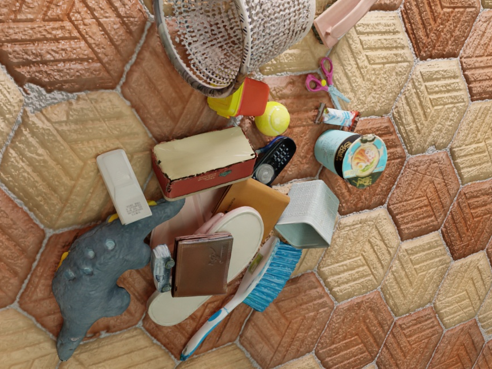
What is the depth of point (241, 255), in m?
0.929
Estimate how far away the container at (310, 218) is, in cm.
105.0
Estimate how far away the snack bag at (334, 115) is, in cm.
107.9
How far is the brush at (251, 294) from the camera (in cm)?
106.7
